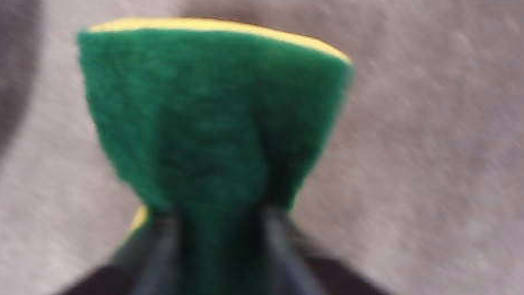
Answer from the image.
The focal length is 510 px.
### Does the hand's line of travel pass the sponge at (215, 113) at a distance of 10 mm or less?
No

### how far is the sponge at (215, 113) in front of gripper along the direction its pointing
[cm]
Still 1.1 cm.

